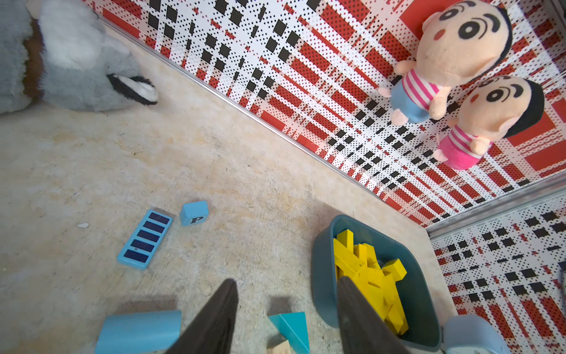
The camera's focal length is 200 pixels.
my fingertips and the teal wedge at column 291, row 327, less than 10 cm apart?
No.
